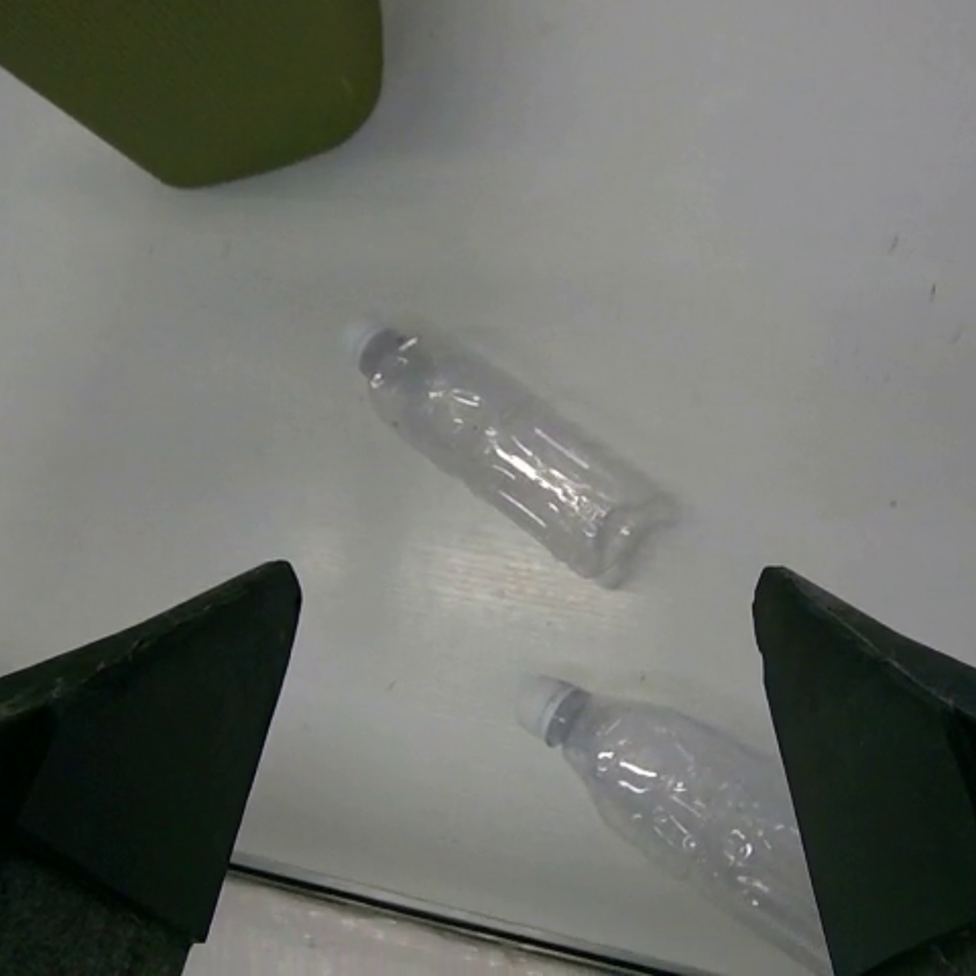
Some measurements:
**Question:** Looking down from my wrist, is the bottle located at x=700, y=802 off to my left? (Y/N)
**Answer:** N

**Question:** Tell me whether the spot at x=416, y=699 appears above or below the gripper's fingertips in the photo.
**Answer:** below

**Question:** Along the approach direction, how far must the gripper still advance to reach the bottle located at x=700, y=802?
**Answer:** 57 mm

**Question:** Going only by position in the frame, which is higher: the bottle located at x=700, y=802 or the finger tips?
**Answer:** the finger tips

